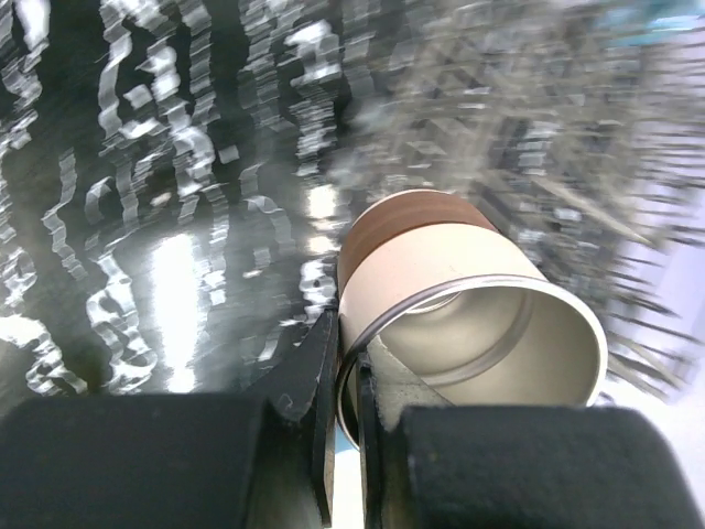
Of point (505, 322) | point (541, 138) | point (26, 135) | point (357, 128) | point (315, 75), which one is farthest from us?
point (541, 138)

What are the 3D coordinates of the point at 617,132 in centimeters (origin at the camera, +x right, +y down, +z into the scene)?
(38.3, -19.8, 61.9)

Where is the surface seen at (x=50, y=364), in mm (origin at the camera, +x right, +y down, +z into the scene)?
(-206, 65, 288)

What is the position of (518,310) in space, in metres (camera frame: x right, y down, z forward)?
(0.059, 0.015, 0.153)

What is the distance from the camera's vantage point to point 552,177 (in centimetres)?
55.5

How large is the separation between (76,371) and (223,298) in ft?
0.368

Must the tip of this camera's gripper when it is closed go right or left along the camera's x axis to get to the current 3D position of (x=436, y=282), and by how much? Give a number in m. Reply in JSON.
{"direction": "right", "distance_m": 0.023}

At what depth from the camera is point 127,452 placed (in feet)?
0.104

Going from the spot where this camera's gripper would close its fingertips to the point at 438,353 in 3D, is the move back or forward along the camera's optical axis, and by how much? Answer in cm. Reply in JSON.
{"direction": "forward", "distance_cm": 2.2}

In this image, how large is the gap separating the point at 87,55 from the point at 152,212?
4.07 inches

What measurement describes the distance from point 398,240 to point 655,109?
719 mm

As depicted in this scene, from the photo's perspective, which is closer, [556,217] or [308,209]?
[308,209]

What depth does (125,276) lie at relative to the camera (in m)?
0.303

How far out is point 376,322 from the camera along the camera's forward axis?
113 millimetres

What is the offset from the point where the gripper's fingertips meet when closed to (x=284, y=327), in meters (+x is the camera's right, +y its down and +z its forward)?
(-0.060, 0.033, 0.233)

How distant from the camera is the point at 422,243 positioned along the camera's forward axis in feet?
0.420

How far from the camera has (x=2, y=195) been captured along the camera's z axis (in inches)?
10.11

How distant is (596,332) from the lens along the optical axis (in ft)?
0.384

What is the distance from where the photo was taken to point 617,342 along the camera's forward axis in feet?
2.007

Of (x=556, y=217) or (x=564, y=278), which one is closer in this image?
(x=556, y=217)

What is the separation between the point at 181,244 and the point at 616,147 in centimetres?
61.9

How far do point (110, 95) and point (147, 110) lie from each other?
0.074 feet

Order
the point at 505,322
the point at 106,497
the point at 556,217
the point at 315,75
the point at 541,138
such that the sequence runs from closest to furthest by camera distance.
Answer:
the point at 106,497, the point at 505,322, the point at 315,75, the point at 541,138, the point at 556,217

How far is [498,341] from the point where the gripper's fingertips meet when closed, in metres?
0.058

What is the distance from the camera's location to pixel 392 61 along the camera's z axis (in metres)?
0.389

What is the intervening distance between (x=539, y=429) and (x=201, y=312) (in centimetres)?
33.4

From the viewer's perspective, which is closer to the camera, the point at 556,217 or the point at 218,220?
the point at 218,220
